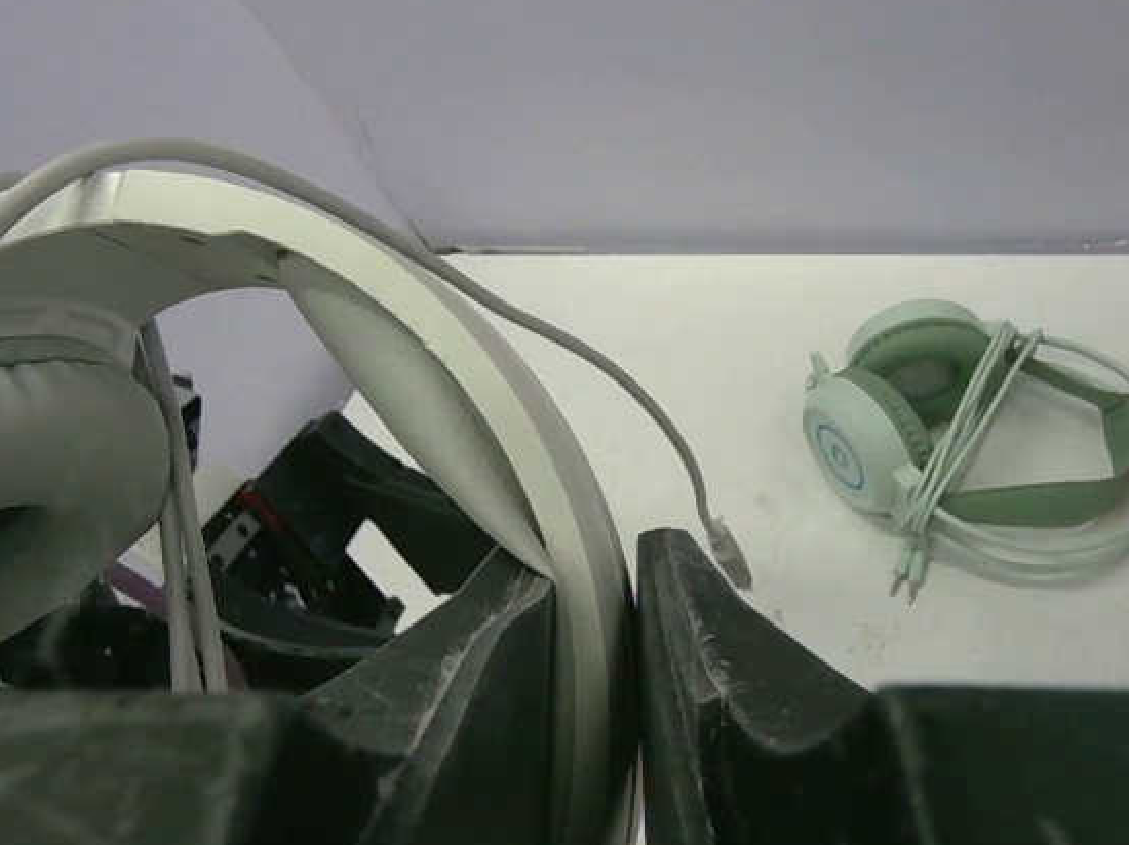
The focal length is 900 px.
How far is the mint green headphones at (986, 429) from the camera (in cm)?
59.6
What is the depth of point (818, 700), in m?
0.075
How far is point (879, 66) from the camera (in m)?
0.639
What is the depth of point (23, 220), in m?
0.138
